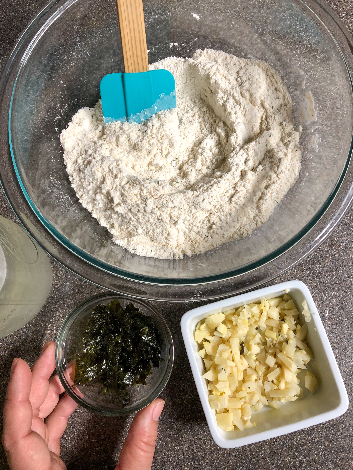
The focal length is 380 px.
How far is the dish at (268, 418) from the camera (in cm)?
30.2
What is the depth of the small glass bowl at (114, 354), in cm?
30.2
